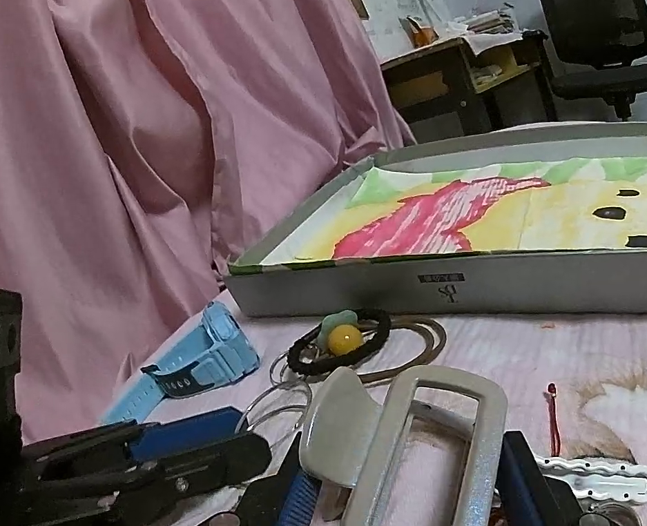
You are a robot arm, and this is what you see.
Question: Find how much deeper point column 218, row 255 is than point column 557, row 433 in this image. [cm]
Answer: 59 centimetres

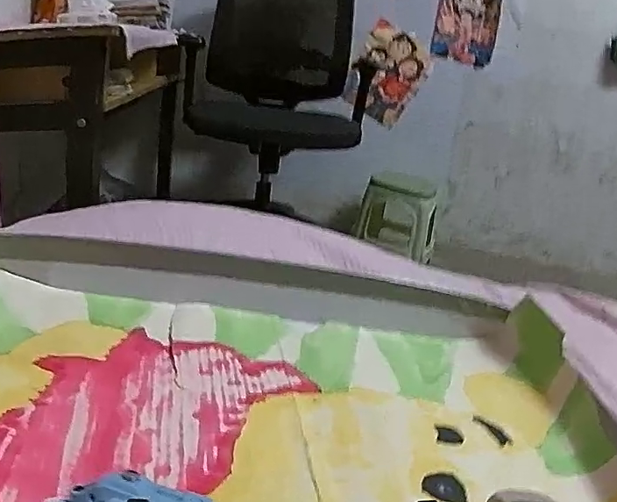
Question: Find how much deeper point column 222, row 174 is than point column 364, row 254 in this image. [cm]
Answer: 157 centimetres

